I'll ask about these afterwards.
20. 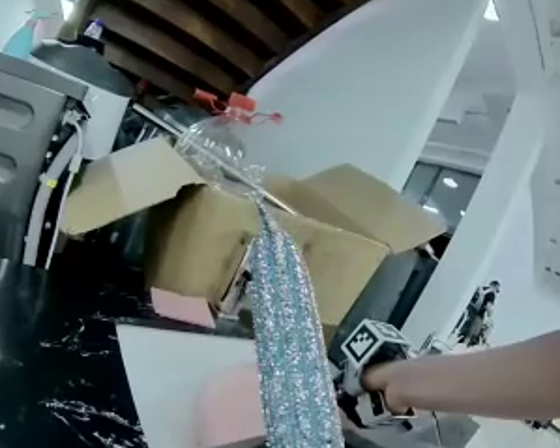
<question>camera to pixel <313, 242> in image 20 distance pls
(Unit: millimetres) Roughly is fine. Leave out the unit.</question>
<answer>640</answer>
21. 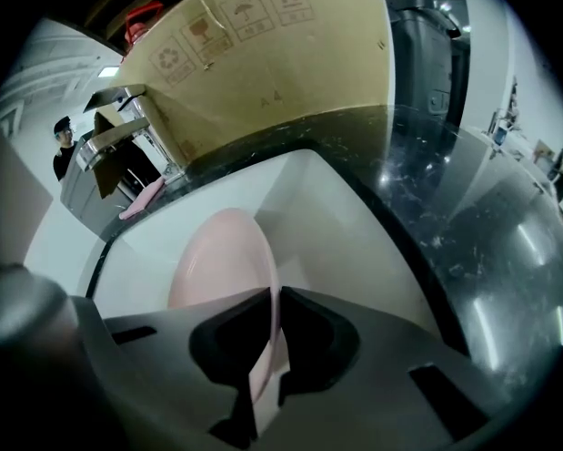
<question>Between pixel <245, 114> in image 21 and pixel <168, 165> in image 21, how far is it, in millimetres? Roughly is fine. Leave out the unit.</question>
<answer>151</answer>
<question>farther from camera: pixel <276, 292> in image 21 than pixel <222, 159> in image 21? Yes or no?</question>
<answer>No</answer>
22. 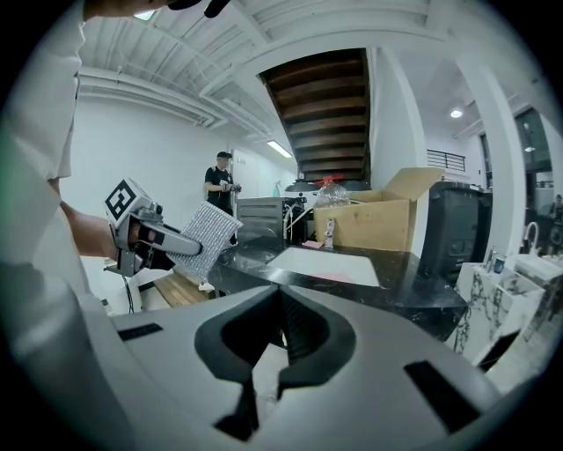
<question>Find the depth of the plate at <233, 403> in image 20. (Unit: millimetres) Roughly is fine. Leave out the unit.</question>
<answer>302</answer>
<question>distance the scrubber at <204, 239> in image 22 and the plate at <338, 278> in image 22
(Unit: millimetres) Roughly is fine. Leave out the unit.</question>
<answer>427</answer>
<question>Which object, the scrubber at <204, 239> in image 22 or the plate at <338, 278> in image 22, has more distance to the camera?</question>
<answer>plate</answer>
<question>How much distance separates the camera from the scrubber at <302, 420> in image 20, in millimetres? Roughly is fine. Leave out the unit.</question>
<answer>65</answer>
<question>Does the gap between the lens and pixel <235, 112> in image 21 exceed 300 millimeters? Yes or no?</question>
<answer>No</answer>
